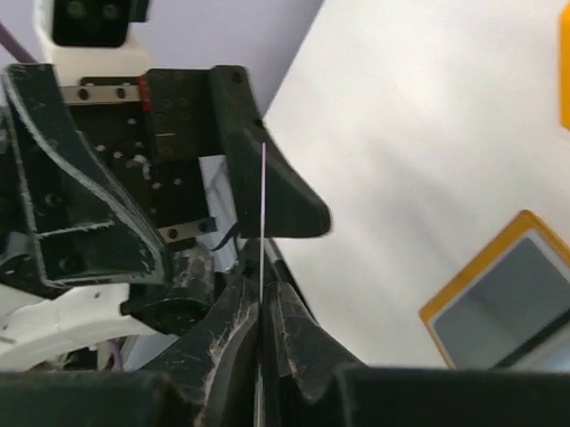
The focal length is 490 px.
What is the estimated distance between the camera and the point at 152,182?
264 millimetres

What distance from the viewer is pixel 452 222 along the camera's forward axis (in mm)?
348

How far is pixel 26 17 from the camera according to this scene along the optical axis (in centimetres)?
55.3

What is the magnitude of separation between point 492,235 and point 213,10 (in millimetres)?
459

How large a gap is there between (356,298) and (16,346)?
1.088 ft

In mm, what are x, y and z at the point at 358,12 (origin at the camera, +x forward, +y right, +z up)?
(534, 79, 218)

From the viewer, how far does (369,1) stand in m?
0.522

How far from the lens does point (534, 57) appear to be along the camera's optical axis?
0.328m

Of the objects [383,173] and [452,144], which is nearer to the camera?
[452,144]

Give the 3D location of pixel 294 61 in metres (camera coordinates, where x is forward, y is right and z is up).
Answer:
(0.644, 0.012, 0.200)

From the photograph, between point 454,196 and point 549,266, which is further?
point 454,196

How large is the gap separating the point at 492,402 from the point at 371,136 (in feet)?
1.430

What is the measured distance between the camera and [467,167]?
1.149ft

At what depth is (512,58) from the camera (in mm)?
344

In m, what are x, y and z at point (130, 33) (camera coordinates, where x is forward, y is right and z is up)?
(0.273, -0.087, 0.102)

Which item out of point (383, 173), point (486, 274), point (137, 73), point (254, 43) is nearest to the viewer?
point (137, 73)

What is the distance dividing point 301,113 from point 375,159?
171 mm

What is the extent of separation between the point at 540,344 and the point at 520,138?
0.133 metres

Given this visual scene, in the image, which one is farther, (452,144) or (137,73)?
(452,144)

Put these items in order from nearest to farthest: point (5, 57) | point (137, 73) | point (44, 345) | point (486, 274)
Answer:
point (137, 73) < point (486, 274) < point (44, 345) < point (5, 57)

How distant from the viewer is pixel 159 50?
61.8cm

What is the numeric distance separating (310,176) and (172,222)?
0.276m

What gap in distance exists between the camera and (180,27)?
612 millimetres
